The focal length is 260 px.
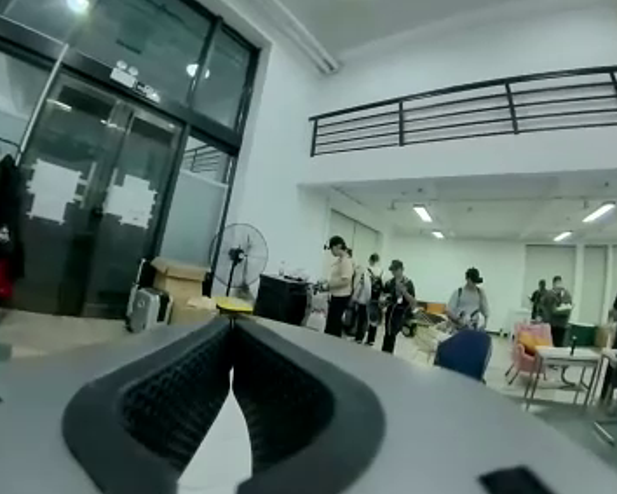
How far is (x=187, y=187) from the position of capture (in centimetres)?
297.6

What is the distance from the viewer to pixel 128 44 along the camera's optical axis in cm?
195.7

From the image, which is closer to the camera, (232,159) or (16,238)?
(16,238)

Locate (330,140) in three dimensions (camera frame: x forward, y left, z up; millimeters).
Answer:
(4279, -425, 1765)

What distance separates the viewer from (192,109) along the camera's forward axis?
2.75m

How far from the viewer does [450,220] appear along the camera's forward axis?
5.86 meters

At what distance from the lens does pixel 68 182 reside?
1.80 m

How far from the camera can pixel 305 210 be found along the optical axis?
4586 millimetres

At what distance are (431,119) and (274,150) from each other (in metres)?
2.31

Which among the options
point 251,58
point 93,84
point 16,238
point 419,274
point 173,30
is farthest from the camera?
point 419,274

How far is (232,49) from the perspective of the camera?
324.0 centimetres

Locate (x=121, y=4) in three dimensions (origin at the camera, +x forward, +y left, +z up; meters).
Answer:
(1.721, 2.081, 2.838)

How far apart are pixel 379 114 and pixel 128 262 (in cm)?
404.3

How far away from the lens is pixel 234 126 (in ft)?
11.48

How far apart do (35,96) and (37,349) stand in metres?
2.30

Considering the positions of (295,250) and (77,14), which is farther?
(295,250)

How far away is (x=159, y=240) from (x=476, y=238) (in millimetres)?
7478

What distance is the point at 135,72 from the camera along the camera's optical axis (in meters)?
2.01

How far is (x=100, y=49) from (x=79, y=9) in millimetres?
570

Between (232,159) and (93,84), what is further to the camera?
(232,159)

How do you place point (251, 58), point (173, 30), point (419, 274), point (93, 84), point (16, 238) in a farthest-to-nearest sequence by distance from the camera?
point (419, 274), point (251, 58), point (173, 30), point (93, 84), point (16, 238)

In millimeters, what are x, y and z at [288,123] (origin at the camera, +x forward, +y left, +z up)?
(3960, 259, 1985)

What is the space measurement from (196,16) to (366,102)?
301.0 centimetres
